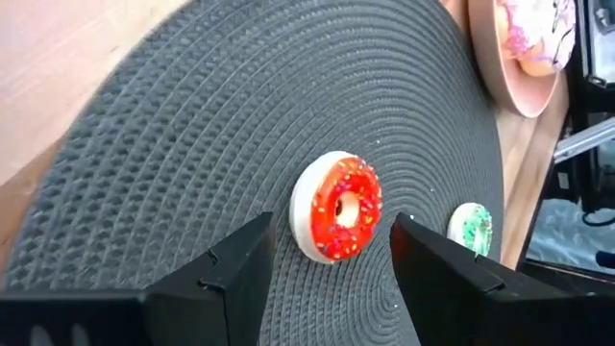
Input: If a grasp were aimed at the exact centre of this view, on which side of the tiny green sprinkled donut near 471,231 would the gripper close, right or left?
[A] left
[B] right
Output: A
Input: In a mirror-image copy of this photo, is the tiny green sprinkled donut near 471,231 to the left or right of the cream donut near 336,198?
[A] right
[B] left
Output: B
